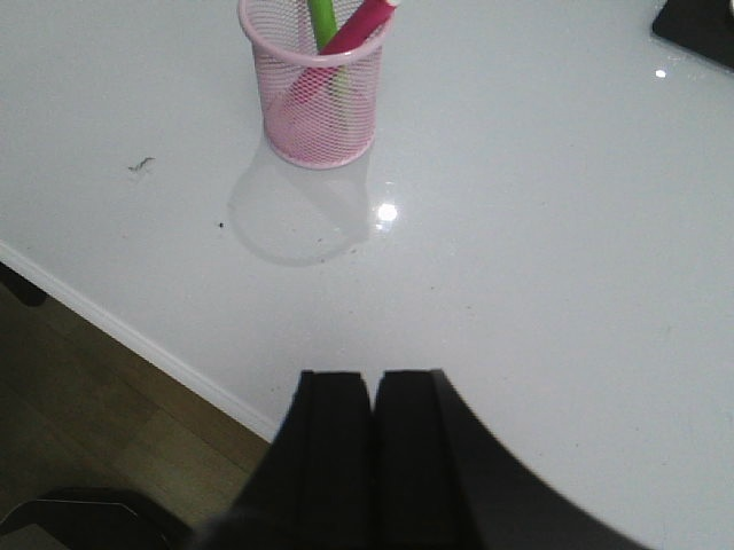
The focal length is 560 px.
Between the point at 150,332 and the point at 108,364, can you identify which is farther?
the point at 108,364

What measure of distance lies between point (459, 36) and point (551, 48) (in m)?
0.07

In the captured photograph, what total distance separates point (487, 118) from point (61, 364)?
40.55 inches

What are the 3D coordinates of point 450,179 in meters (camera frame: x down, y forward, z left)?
(-0.058, 0.394, -0.061)

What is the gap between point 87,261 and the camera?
1.152 ft

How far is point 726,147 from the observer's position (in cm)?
41.8

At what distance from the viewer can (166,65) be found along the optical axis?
43.2 cm

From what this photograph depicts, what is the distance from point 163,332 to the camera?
33.2 cm

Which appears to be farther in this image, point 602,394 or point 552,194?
point 552,194

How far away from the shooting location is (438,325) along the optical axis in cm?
34.1

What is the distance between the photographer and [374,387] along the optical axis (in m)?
0.32

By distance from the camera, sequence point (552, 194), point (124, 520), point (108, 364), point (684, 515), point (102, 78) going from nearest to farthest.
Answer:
1. point (684, 515)
2. point (552, 194)
3. point (102, 78)
4. point (124, 520)
5. point (108, 364)

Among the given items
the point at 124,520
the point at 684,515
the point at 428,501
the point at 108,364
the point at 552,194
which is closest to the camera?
the point at 428,501

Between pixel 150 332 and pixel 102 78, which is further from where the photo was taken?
pixel 102 78

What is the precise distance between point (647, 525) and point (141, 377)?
101.3 centimetres

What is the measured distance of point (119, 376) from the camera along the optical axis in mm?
1117

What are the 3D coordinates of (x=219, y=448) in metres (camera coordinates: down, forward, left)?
(0.348, 1.059, 0.268)

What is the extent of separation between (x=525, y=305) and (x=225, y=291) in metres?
0.18

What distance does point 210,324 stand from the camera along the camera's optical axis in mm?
335

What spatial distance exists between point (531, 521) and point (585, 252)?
1.071ft

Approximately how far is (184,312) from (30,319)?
1011mm

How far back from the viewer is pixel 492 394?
323 millimetres

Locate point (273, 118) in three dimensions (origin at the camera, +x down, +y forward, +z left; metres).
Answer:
(-0.092, 0.365, 0.058)
